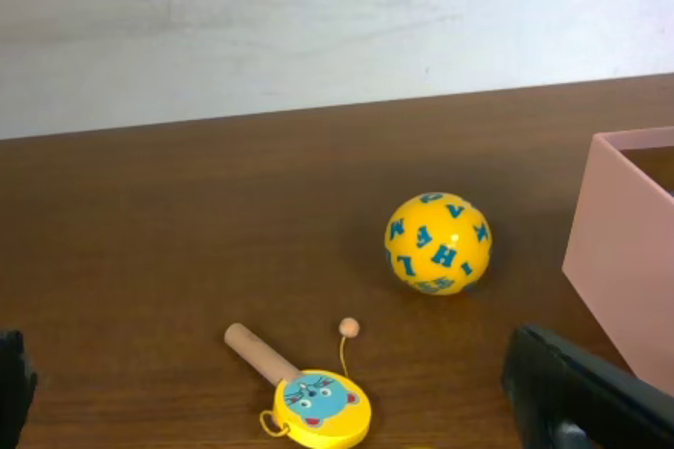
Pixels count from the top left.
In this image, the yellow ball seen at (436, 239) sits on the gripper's right.
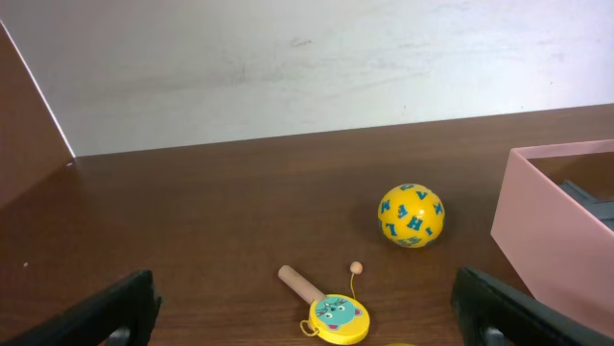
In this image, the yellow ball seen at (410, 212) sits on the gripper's right.
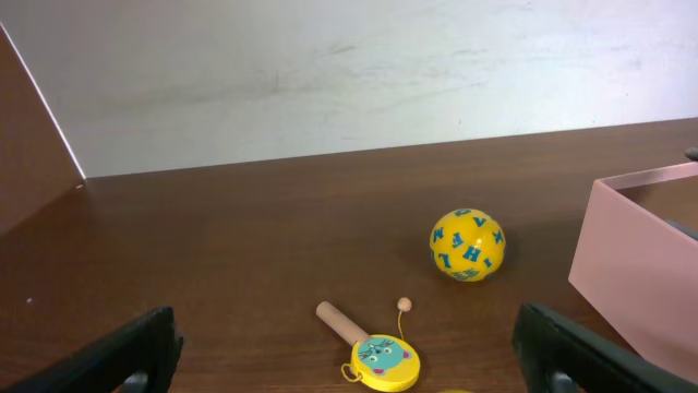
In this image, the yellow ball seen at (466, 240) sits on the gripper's right.
